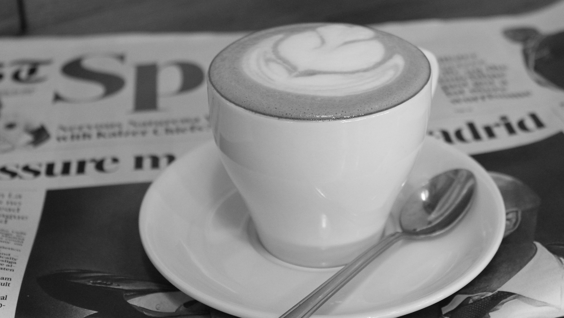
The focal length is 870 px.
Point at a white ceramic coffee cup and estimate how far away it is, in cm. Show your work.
Position in the image: (321, 173)
Endpoints: (238, 189), (416, 157)
Apparent span = sqrt((416 - 238)**2 + (189 - 157)**2) = 181 px
Real span ~ 7.4 cm
Distance from the camera = focal length * real span / apparent span = 870 * 7.4 / 181 = 35.6 cm
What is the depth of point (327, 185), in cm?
35.1
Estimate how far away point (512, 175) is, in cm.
46.4
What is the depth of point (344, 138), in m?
0.335
